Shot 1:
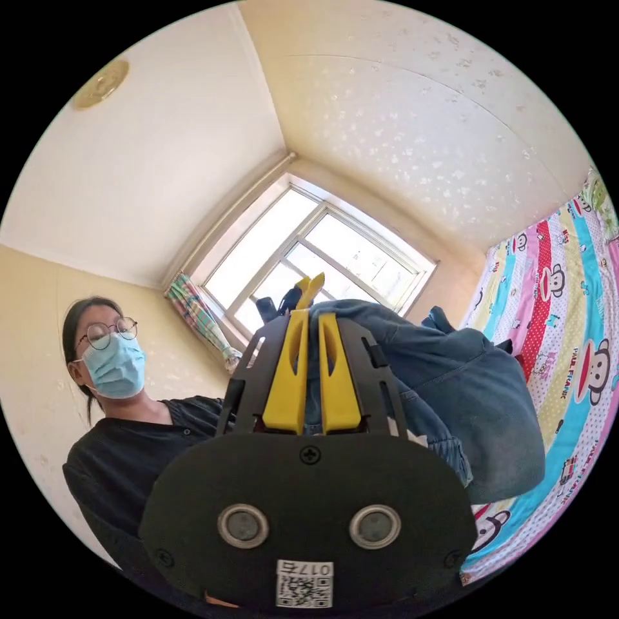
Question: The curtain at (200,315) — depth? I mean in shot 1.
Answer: 1.43 meters.

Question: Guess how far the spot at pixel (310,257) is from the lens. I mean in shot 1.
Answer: 1.67 meters.

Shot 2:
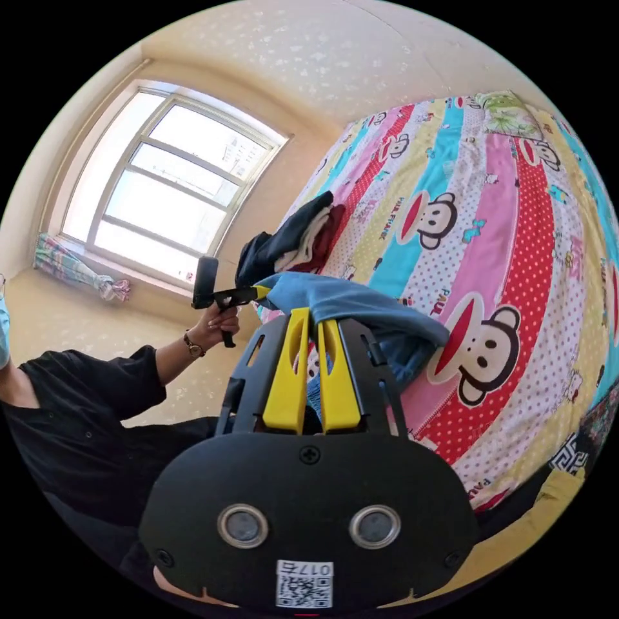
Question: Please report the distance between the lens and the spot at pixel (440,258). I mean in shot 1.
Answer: 1.27 meters.

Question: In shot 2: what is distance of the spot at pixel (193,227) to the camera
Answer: 1.21 meters.

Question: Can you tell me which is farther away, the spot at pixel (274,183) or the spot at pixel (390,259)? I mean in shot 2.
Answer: The spot at pixel (274,183).

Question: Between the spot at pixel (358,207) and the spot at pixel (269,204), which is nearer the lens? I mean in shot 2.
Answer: The spot at pixel (358,207).

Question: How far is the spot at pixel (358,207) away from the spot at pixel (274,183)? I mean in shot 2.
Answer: 1.03 meters.

